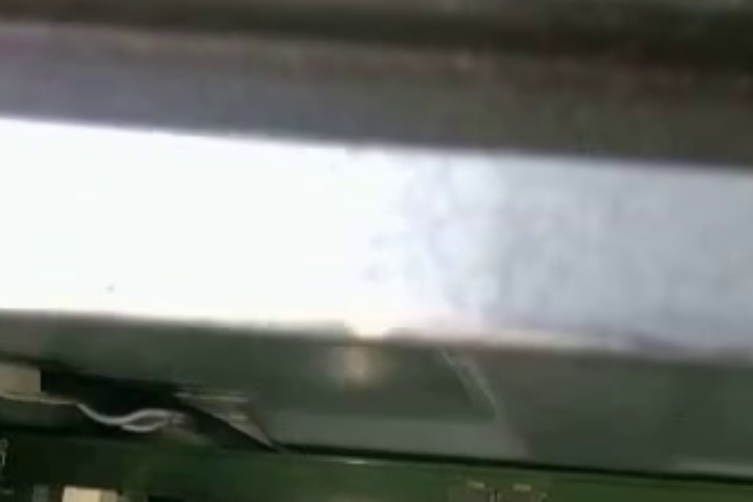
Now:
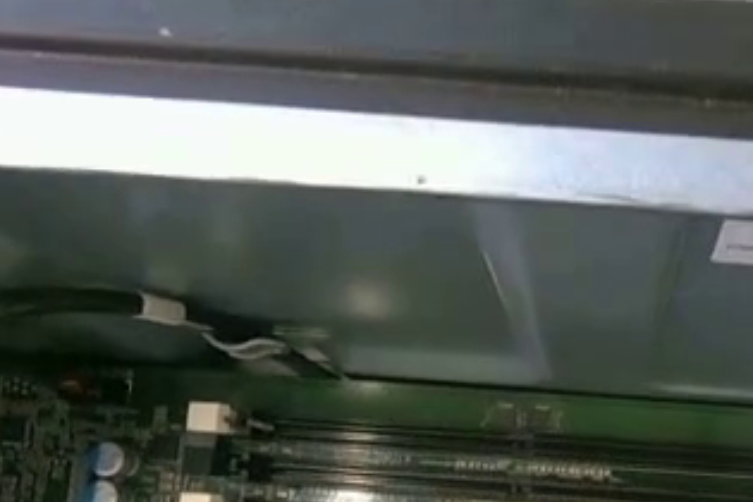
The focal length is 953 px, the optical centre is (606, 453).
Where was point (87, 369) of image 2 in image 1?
out of view
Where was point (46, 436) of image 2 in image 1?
out of view
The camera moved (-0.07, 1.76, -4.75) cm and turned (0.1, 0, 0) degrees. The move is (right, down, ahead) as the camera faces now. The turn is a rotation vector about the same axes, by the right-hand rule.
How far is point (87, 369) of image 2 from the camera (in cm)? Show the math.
In image 1: out of view, so can't triangulate
Estimated depth ≈ 22.7 cm
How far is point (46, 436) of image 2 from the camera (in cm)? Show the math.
In image 1: out of view, so can't triangulate
Estimated depth ≈ 22.5 cm
